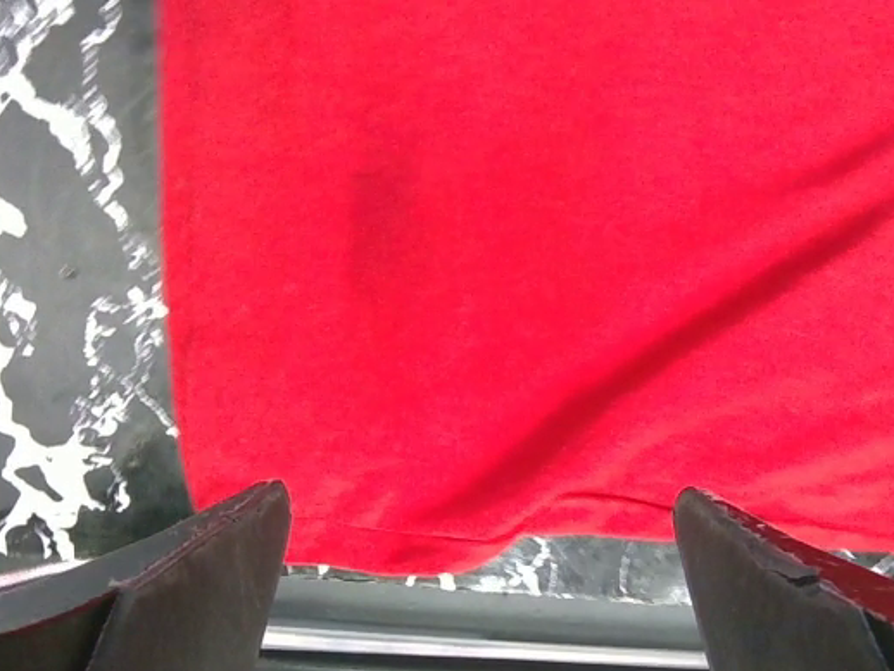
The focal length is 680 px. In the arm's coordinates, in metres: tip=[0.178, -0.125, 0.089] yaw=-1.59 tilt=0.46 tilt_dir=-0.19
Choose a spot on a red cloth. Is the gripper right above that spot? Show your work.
Red cloth: at (525, 266)
Spot straight below the gripper: (464, 382)
Gap right in the image: about 0.019 m
Gap up in the image: about 0.038 m
Image right, in the arm's axes = (cos(yaw), sin(yaw)) = (cos(-1.59), sin(-1.59)) = (-0.019, -1.000)
Image up, in the arm's axes = (-sin(yaw), cos(yaw)) = (1.000, -0.019)
Move = gap right * image right + gap up * image up = 0.019 * (-0.019, -1.000) + 0.038 * (1.000, -0.019) = (0.038, -0.020) m
Target = tip + move = (0.178, -0.125) + (0.038, -0.020) = (0.216, -0.145) m
Length of the move = sqrt(0.038^2 + (-0.020)^2) = 0.043 m
Lined up (within 0.02 m)? 0.043 >= 0.02, so no
